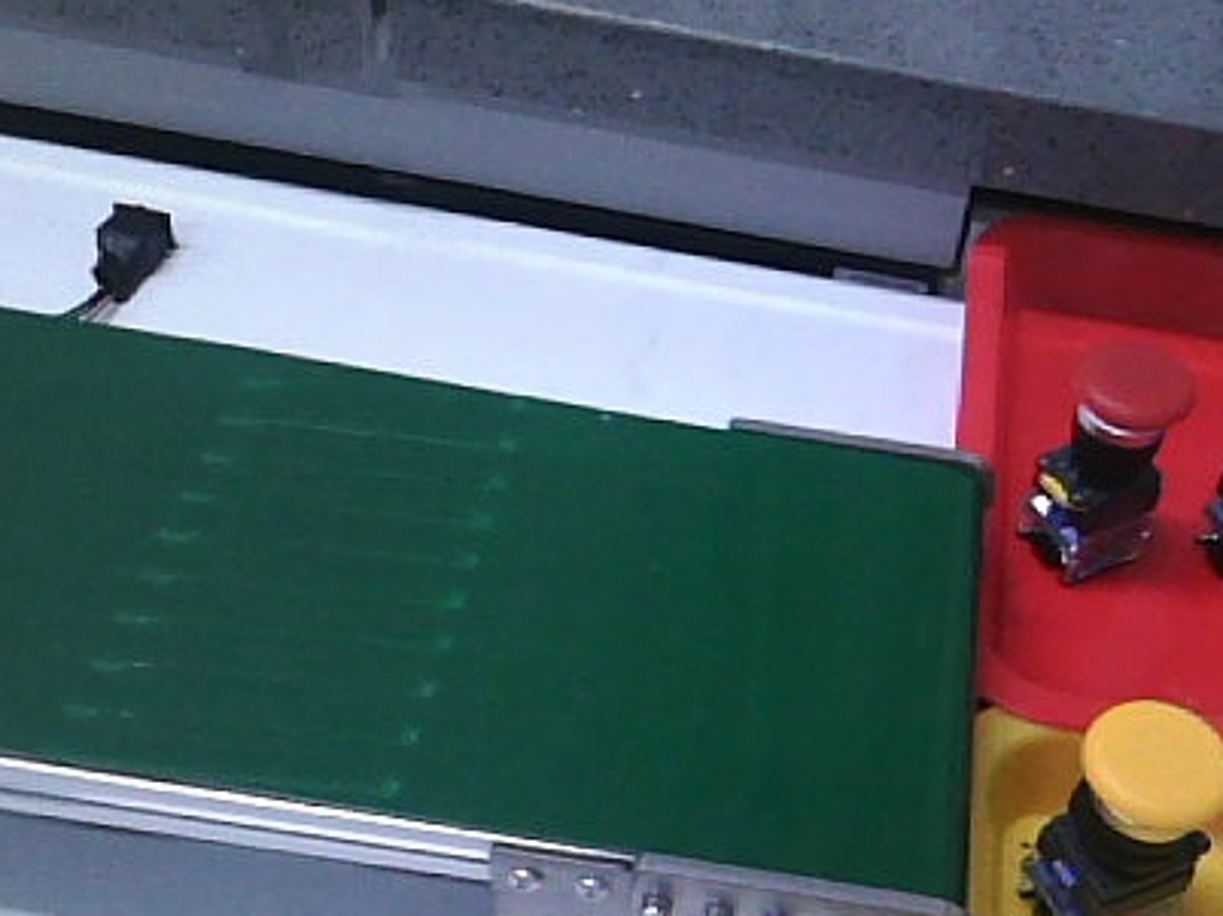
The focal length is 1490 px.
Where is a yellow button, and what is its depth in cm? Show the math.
Pixel: (1157, 765)
Edge pixels: (1127, 704), (1189, 829)
Apparent size = √((1189 − 1127)² + (829 − 704)²) = 140 px
Actual size ≈ 3.6 cm
Depth = focal length × actual size / apparent size = 1490 × 3.6 / 140 = 38.3 cm
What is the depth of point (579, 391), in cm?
54.4
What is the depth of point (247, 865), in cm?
40.7
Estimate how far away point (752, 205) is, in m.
0.592
